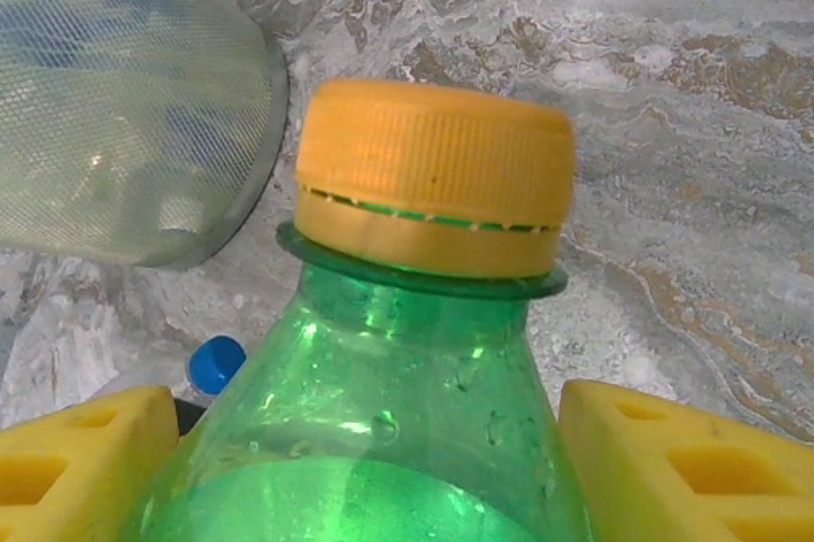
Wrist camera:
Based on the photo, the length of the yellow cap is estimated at 1.1 inches.
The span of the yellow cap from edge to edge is 0.7 inches.
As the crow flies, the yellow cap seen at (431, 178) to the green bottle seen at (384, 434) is 1.0 inches.
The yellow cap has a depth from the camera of 2.2 inches.
